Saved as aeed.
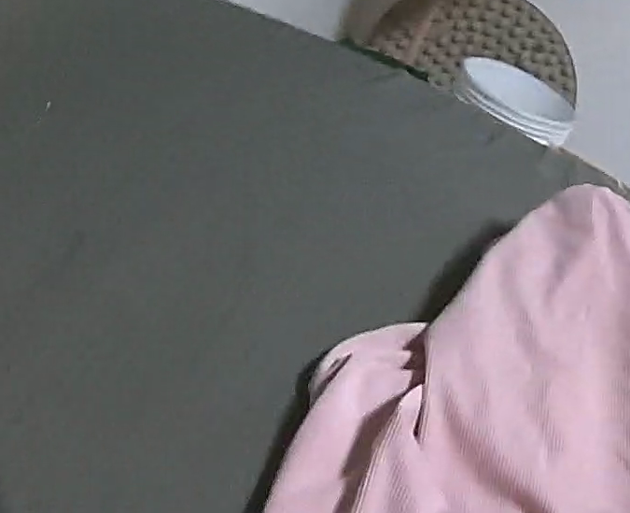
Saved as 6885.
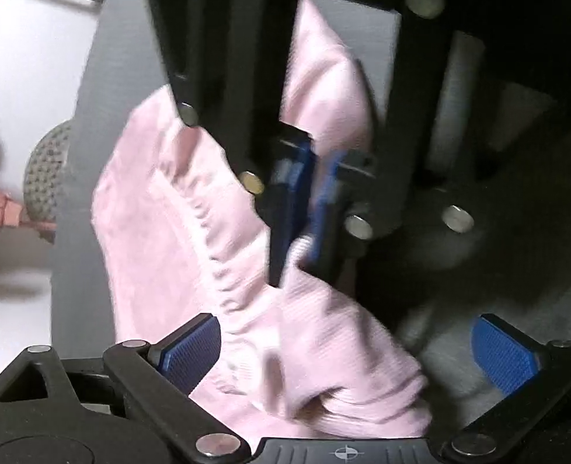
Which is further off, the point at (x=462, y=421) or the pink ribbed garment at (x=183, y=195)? Probably the pink ribbed garment at (x=183, y=195).
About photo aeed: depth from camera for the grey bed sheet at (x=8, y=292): It's roughly 26.6 centimeters from the lens.
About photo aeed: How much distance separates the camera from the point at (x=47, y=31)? 45.4 centimeters, roughly.
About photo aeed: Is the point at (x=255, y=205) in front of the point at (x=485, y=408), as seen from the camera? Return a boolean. False
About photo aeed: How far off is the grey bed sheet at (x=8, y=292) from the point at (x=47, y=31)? Around 26.1 centimeters, point to point.
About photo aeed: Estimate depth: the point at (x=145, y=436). 24.2 centimeters.
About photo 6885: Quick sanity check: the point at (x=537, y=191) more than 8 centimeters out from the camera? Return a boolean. True
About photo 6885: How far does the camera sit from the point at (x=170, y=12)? About 10.7 centimeters.
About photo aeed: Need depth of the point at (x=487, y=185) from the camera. Somewhere near 46.8 centimeters.
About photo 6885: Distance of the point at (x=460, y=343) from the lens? About 16.0 centimeters.
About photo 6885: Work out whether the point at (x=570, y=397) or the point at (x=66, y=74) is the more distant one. The point at (x=66, y=74) is deeper.
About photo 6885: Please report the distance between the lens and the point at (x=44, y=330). Approximately 110.4 centimeters.
